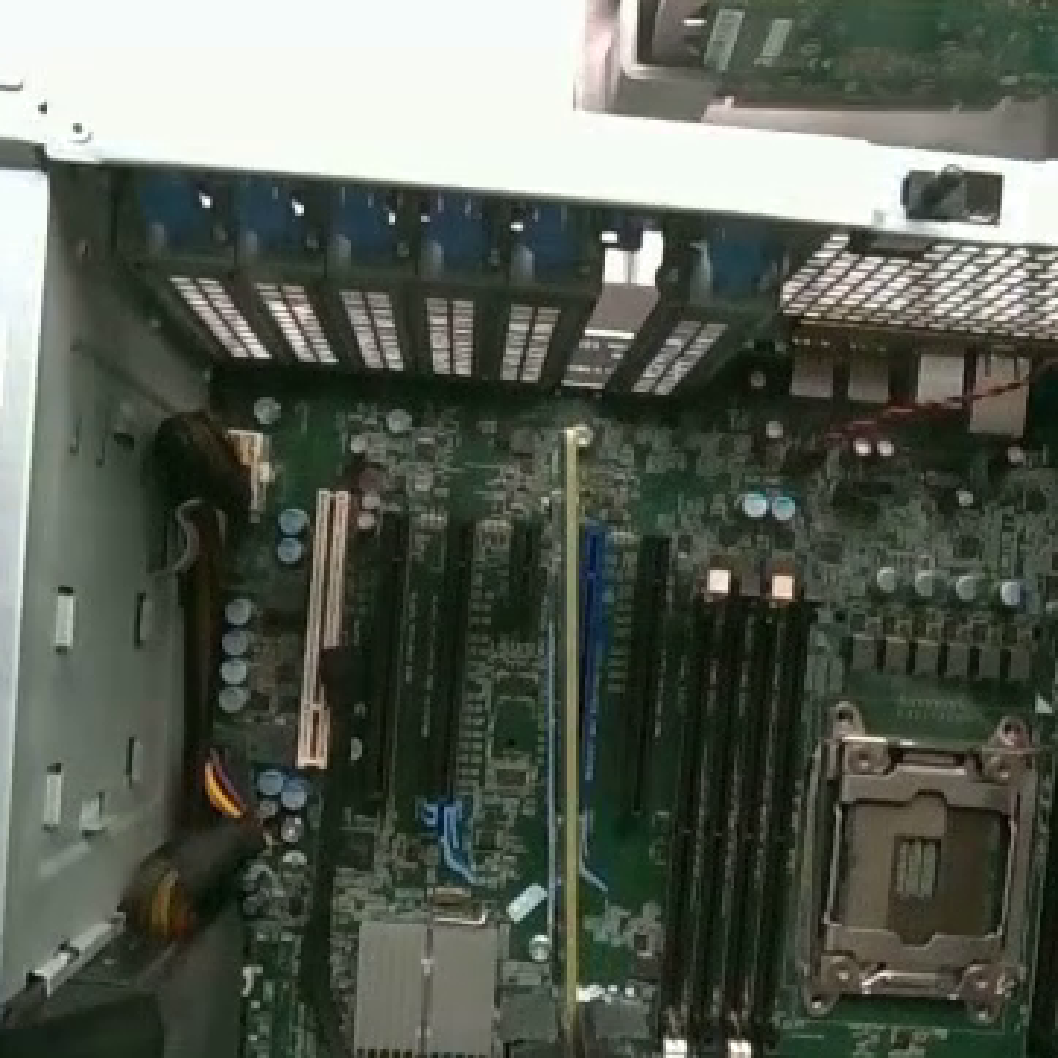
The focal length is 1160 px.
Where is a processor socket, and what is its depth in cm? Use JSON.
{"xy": [933, 816], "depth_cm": 37.3}
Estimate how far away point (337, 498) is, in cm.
35.2
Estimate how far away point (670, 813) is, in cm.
37.3
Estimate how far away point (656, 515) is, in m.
0.370
